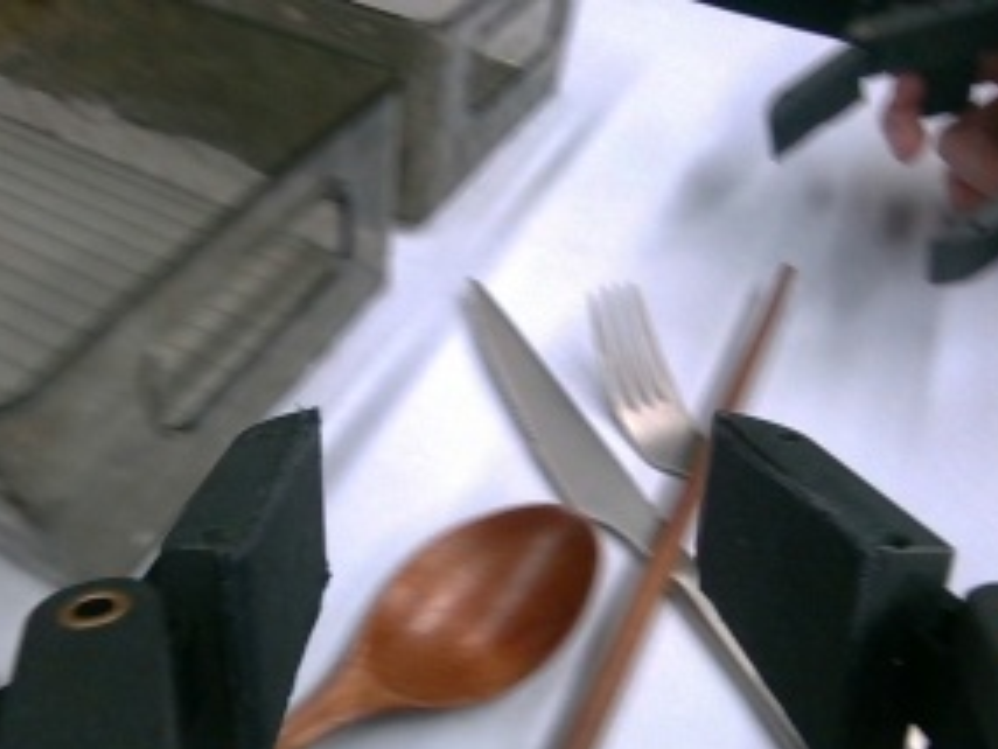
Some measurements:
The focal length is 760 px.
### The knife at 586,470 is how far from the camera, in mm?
225

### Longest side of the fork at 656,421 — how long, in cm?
6.2

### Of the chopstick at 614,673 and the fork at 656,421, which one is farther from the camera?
fork

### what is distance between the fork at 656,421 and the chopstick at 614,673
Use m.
0.087

